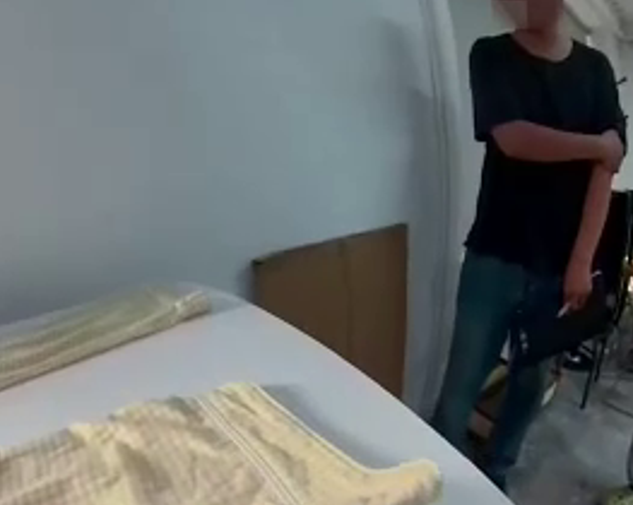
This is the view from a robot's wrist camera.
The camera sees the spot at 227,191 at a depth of 819 millimeters.
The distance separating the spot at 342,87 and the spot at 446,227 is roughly 638 millimeters.
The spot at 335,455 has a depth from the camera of 170 millimeters.
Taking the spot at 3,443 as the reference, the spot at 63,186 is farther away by 413 millimeters.
